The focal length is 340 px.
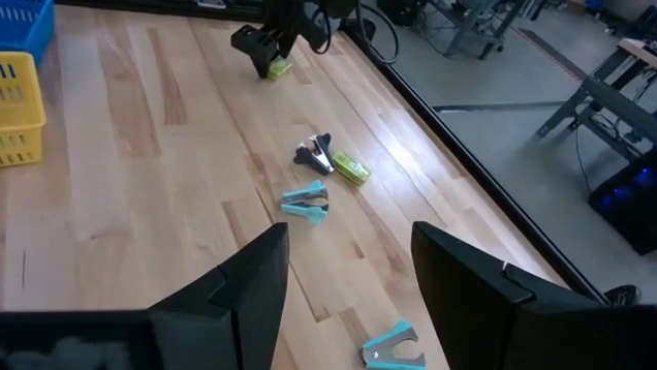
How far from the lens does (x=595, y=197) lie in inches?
88.93

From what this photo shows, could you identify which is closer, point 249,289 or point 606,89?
point 249,289

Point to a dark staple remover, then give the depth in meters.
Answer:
(316, 153), 0.444 meters

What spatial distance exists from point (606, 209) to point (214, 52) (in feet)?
8.634

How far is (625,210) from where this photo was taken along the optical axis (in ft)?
6.961

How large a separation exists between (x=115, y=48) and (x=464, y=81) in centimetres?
306.1

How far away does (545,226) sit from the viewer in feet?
6.631

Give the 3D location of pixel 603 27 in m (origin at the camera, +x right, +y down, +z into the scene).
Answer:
(3.942, -2.255, 4.790)

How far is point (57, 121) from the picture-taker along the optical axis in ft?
1.200

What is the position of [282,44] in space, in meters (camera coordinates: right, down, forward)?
(-0.067, -0.203, 0.488)

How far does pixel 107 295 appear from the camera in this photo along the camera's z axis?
0.901 feet

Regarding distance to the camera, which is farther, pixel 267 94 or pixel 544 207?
pixel 544 207

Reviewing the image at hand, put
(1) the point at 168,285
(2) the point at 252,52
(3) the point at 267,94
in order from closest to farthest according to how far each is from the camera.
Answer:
(1) the point at 168,285 → (2) the point at 252,52 → (3) the point at 267,94

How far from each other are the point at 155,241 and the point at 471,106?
2831mm

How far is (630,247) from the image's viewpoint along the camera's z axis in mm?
2142

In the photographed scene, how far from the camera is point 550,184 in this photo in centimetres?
234.5

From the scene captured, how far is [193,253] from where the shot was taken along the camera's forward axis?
32.1cm

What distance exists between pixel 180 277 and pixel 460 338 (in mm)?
283
